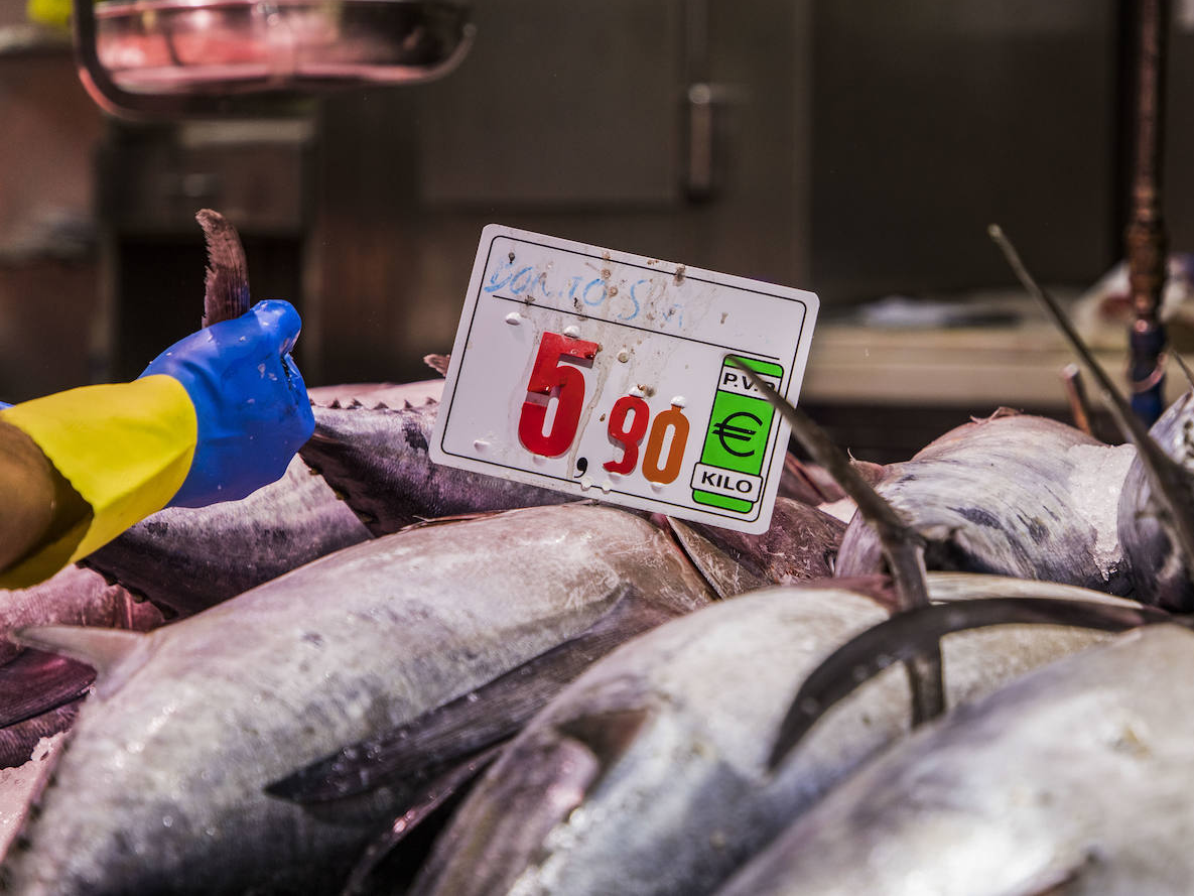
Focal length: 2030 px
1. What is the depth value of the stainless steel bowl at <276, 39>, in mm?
1427 millimeters
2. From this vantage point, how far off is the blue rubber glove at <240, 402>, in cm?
94.1 centimeters
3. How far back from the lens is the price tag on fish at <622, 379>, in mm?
924 millimeters
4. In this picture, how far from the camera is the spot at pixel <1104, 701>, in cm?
69.9 centimeters
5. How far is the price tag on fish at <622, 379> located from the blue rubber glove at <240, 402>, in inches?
7.0 inches
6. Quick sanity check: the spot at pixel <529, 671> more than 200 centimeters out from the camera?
No
